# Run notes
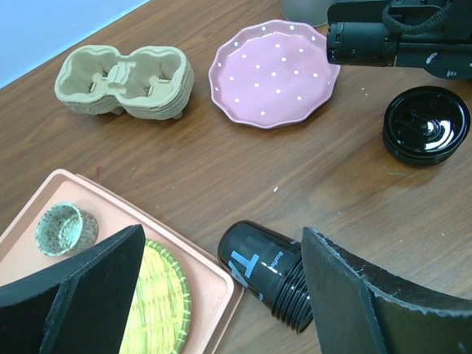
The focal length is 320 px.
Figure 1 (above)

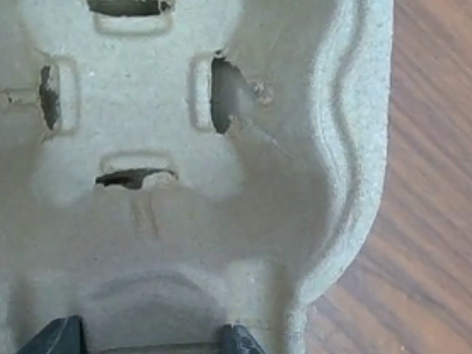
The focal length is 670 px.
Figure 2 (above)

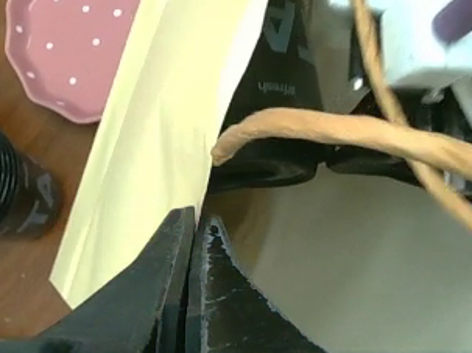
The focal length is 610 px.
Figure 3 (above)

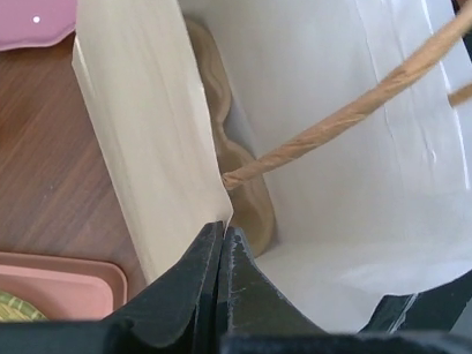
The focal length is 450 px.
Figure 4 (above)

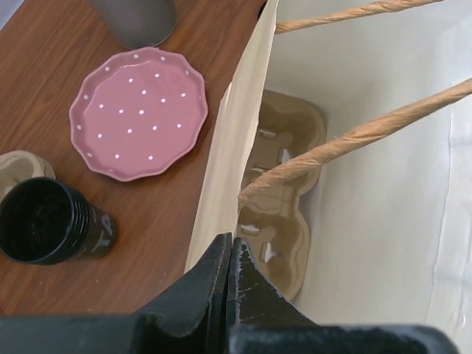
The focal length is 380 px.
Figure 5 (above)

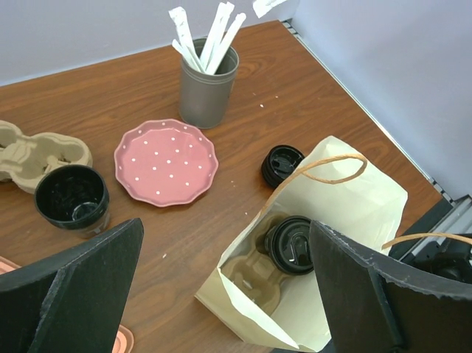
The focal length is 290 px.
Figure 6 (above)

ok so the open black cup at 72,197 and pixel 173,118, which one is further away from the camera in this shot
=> From the camera's viewpoint, the farther of the open black cup at 72,197 and pixel 173,118 is pixel 173,118.
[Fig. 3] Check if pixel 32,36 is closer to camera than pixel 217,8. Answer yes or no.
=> no
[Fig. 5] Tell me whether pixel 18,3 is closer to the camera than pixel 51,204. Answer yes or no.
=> no
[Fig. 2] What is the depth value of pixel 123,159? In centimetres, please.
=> From the lens, pixel 123,159 is about 16.9 centimeters away.
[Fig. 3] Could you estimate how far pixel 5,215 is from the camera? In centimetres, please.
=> The z-distance from the camera to pixel 5,215 is 40.9 centimeters.
